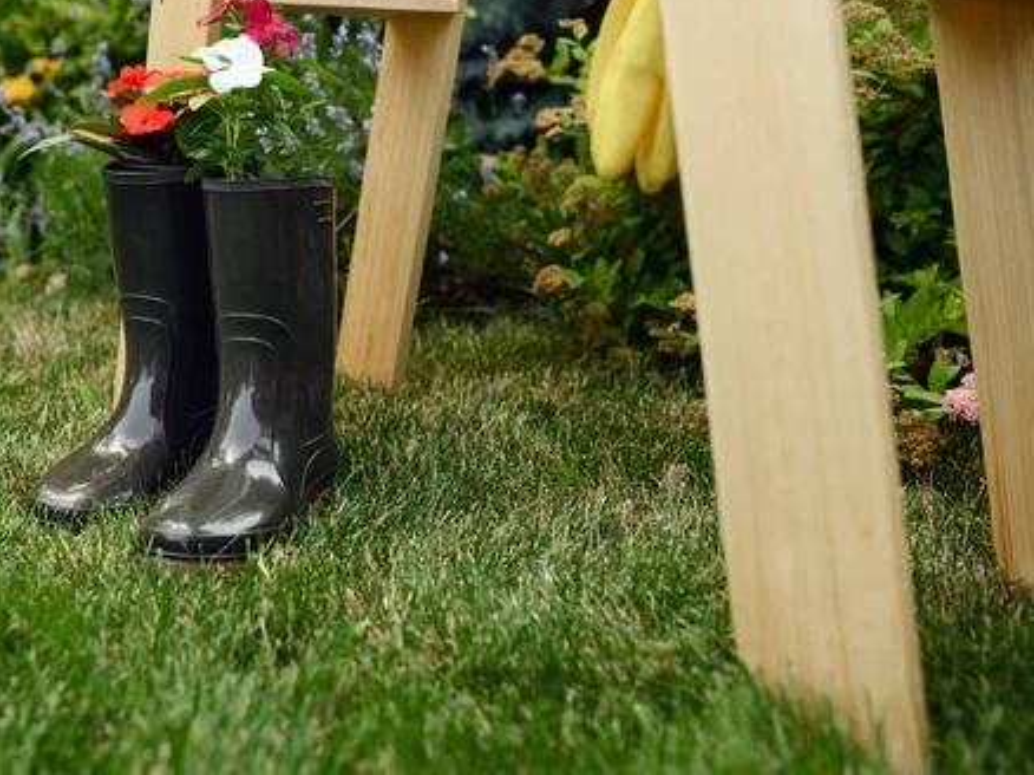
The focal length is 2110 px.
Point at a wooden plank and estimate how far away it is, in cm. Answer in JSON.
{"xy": [360, 3], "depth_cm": 192.2}
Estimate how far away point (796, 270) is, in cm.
129.8
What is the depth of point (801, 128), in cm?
129.1
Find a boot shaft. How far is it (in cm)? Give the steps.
Pixel: (164, 298)
Edges: (149, 166), (178, 445)
Span in the image = √((178 - 149)² + (445 - 166)²) = 281 px
Physical span ≈ 23.2 cm
Distance = focal length · physical span / span in the image = 2110 · 23.2 / 281 = 174.2 cm
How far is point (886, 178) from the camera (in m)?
2.076
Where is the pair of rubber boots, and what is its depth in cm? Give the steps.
Pixel: (216, 362)
Edges: (187, 561), (239, 183)
Span in the image = √((239 - 187)² + (561 - 183)²) = 382 px
Physical span ≈ 30.5 cm
Distance = focal length · physical span / span in the image = 2110 · 30.5 / 382 = 168.5 cm
